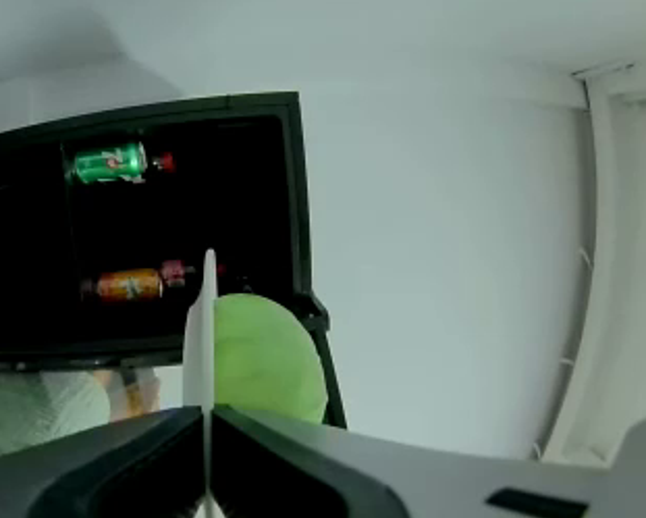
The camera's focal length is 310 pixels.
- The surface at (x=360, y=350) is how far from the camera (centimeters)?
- about 109.6 centimeters
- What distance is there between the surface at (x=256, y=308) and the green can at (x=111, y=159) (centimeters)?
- about 44.9 centimeters
